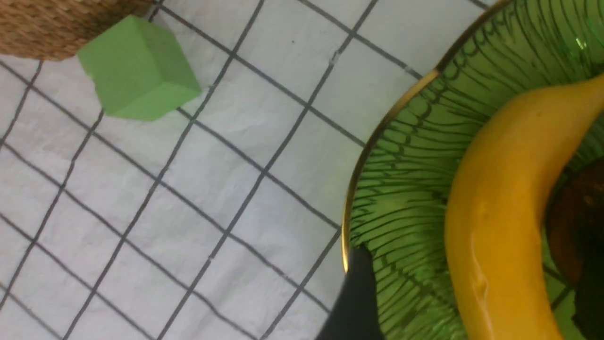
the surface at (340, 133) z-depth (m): 0.21
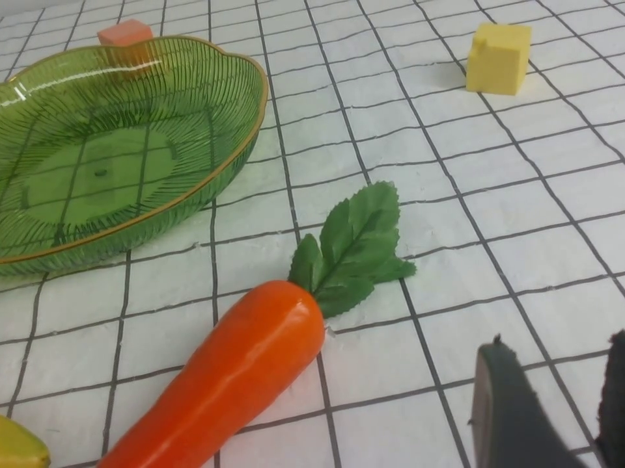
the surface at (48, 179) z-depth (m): 0.41
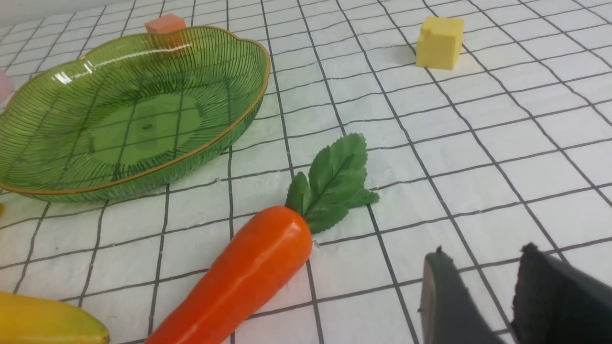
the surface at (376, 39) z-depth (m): 0.46
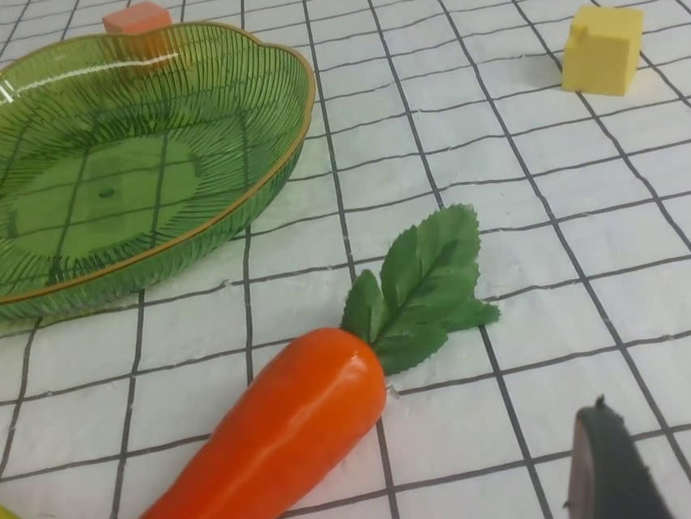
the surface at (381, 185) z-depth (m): 0.37
